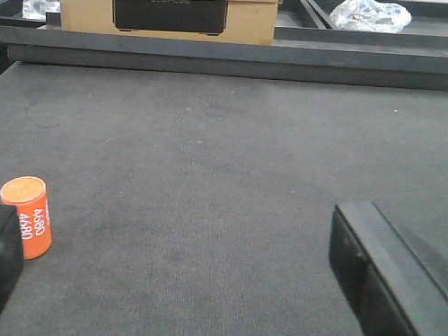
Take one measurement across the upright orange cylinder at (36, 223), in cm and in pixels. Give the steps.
Real span ≈ 8.4 cm
Opposite edges: (17, 178), (47, 250)
Span in the image = √((47 − 17)² + (250 − 178)²) = 78 px
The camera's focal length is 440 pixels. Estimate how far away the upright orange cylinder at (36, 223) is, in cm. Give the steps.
Depth = focal length × real span ÷ span in the image = 440 × 8.4 ÷ 78 = 47.4 cm
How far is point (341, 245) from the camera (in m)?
0.10
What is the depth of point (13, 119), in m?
0.75
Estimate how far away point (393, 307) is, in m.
0.08
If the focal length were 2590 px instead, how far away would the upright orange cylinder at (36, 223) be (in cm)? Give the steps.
Depth = focal length × real span ÷ span in the image = 2590 × 8.4 ÷ 78 = 278.9 cm
